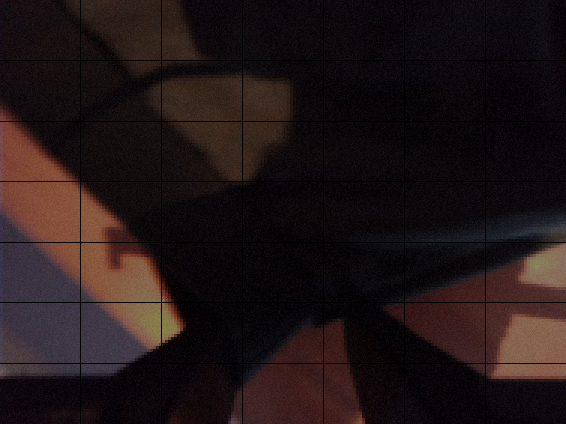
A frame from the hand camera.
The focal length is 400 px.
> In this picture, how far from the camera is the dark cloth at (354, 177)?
roughly 120 millimeters
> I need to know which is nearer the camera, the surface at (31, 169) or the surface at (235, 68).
the surface at (235, 68)
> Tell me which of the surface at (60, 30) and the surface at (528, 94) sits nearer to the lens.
the surface at (528, 94)
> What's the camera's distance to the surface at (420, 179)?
roughly 116 millimeters
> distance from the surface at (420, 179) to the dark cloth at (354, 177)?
roughly 19 millimeters
